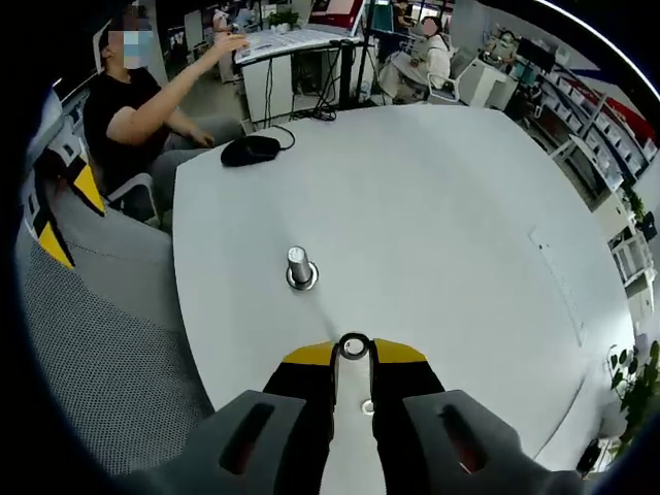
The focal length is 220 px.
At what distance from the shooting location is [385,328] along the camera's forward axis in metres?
0.234

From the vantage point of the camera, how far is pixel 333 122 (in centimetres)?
41.9

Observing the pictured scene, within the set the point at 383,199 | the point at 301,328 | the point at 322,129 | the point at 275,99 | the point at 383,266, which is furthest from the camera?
the point at 275,99

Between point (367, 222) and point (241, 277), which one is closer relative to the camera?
point (241, 277)

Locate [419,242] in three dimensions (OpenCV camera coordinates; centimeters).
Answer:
(10.9, -0.4, 29.0)

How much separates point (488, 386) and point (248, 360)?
313 millimetres

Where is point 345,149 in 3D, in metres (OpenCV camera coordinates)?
(0.009, -0.179, 0.374)

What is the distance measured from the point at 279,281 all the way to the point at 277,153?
0.786 ft

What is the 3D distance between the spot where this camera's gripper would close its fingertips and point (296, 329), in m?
0.123

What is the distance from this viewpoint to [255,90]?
126.9 cm

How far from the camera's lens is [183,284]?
9.30 inches

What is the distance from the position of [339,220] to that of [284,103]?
1690 millimetres

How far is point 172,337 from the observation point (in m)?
0.205

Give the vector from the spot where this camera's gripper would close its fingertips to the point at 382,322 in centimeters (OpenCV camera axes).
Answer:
(3.6, 3.4, 10.9)

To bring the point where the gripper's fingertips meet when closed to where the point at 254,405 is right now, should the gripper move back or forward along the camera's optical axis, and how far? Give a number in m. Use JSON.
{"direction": "back", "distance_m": 0.079}

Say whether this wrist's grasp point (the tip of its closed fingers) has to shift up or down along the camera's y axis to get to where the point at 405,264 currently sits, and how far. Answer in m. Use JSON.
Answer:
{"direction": "up", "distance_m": 0.030}

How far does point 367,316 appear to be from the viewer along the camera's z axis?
0.786ft

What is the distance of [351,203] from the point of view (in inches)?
12.31

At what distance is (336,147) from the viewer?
0.373 metres

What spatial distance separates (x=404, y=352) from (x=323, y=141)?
15.30 inches

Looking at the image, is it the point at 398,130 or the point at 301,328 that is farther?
the point at 398,130

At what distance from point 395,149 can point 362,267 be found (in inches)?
10.29

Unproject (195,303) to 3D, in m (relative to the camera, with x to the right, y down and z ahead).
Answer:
(-0.188, 0.075, 0.226)

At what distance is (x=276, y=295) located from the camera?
0.798 feet

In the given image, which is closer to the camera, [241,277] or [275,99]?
[241,277]

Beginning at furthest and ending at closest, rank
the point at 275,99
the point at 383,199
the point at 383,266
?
the point at 275,99, the point at 383,199, the point at 383,266
